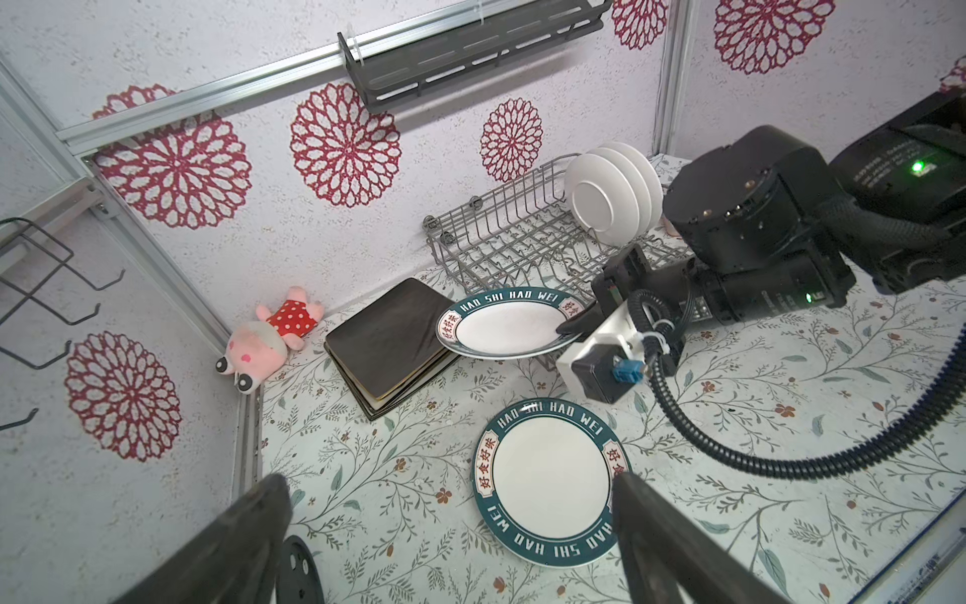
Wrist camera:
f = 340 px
Operator: how far do the fingers have to go forward to get to the round plate at (551, 458)
Give it in cm. Reply in plain English.
Robot: The forward offset of the round plate at (551, 458) from the gripper's fingertips along the approach axis is 22.3 cm.
Operator: Is the round plate at (551, 458) on the left or right of the gripper as seen in the photo? Reply in plain English.
Robot: With respect to the fingers, the round plate at (551, 458) is located on the right.
